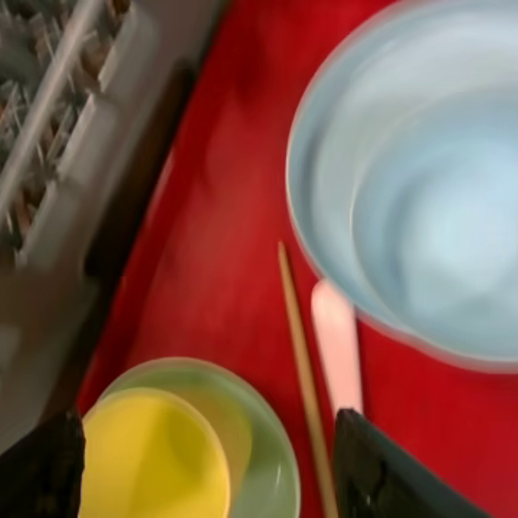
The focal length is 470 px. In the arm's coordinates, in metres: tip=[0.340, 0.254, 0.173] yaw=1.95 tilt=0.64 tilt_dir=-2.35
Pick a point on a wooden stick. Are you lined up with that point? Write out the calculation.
Wooden stick: pixel (295, 324)
Where the gripper would land, going straight down: (297, 364)
Offset right in the picture ≈ 0.000 m
Offset up in the picture ≈ 0.022 m
Picture right, in the arm's axes = (cos(yaw), sin(yaw)) = (cos(1.95), sin(1.95)) = (-0.370, 0.929)
Picture up, in the arm's axes = (-sin(yaw), cos(yaw)) = (-0.929, -0.370)
Move = offset right × picture right + offset up × picture up = 0.000 × (-0.370, 0.929) + 0.022 × (-0.929, -0.370) = (-0.020, -0.008) m
New position = tip + move = (0.340, 0.254) + (-0.020, -0.008) = (0.320, 0.246) m
Length of the move = √((-0.020)² + (-0.008)²) = 0.022 m
Lined up (within 0.02 m)? 0.022 ≥ 0.02, so no
